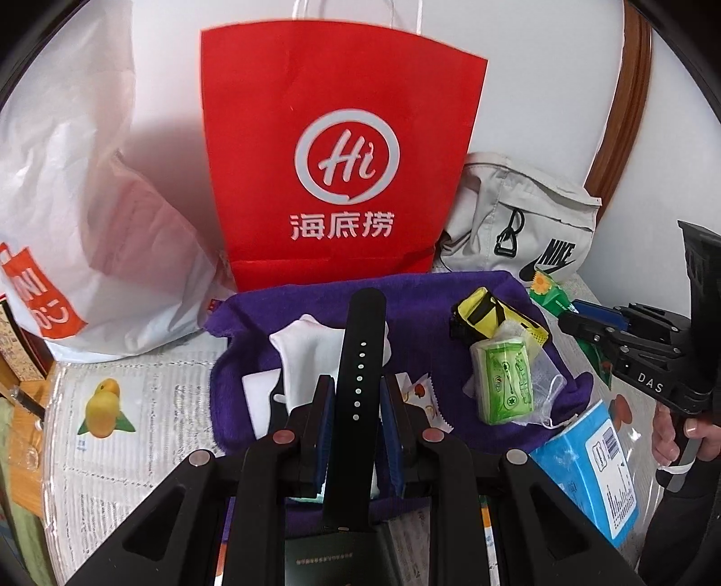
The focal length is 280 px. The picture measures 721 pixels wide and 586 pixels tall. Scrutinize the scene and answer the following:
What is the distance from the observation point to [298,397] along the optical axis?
0.520 feet

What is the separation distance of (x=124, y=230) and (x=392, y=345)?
0.26 meters

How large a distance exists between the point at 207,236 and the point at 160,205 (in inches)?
2.95

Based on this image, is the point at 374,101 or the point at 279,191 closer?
the point at 374,101

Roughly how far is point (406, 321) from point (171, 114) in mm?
356

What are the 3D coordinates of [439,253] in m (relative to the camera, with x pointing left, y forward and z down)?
(-0.121, 0.385, -0.087)

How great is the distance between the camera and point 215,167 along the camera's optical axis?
176 mm

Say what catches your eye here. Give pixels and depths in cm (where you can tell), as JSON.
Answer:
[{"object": "red paper bag", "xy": [343, 149], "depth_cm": 18.9}, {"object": "green tissue pack", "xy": [505, 381], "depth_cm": 21.1}, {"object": "white plastic bag", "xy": [90, 235]}, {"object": "black watch strap", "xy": [361, 352], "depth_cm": 13.6}, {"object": "blue box", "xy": [595, 464]}, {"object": "fruit-print table cover", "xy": [135, 406], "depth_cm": 18.9}]

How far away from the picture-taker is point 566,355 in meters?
0.30

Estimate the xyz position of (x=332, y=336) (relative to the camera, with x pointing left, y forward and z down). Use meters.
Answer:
(0.016, 0.186, 0.016)

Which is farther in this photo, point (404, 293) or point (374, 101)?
point (404, 293)

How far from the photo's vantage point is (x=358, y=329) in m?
0.14

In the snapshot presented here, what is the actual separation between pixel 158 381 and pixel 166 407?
2.9cm

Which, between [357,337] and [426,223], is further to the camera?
[426,223]

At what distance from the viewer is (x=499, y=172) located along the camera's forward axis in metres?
0.26

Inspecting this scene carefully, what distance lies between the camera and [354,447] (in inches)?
4.36

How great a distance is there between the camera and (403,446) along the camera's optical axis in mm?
74

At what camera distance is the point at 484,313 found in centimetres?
27.7
